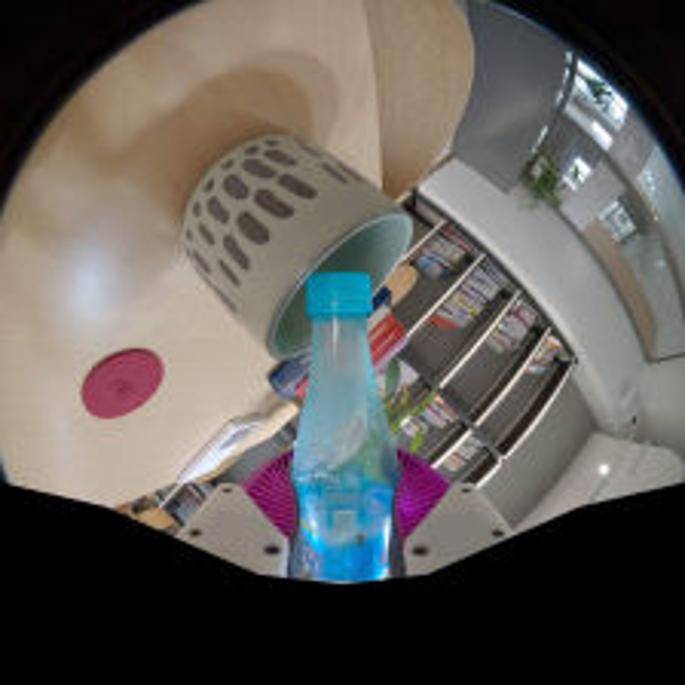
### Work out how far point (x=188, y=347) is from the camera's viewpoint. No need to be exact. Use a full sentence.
Point (x=188, y=347) appears at a camera distance of 8 in.

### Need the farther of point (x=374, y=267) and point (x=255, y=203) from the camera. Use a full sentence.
Given point (x=374, y=267) and point (x=255, y=203), the farther one from the lens is point (x=374, y=267).

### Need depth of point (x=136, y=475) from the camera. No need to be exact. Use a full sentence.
Looking through the camera, point (x=136, y=475) is about 11 in away.

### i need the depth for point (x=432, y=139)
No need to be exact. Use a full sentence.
The depth of point (x=432, y=139) is 11 in.

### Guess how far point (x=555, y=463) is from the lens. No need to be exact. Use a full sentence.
The distance from the camera to point (x=555, y=463) is 69 in.

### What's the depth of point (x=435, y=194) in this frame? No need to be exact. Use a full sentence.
The camera sees point (x=435, y=194) at a depth of 72 in.

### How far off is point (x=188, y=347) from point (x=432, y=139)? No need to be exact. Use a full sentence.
The real-world distance between point (x=432, y=139) and point (x=188, y=347) is approximately 15 in.

